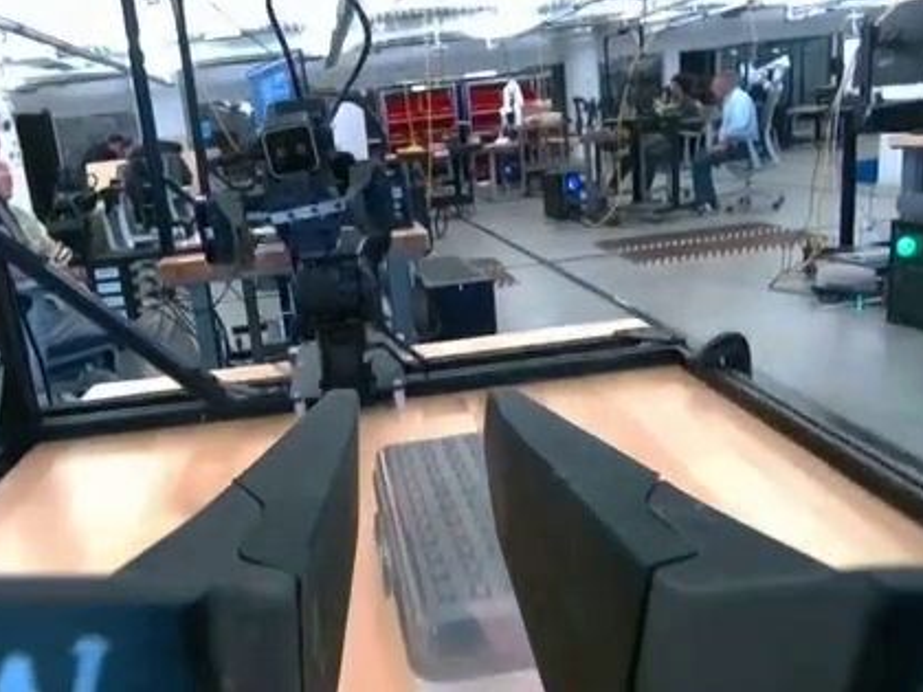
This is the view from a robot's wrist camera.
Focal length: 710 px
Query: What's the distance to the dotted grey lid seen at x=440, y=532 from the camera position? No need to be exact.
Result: 41 cm
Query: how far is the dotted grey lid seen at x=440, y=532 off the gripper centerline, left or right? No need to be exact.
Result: 3 cm to the right
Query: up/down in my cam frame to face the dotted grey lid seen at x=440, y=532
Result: down
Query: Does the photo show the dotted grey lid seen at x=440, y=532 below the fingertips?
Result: yes
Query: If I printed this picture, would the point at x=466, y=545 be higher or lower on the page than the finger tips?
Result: lower
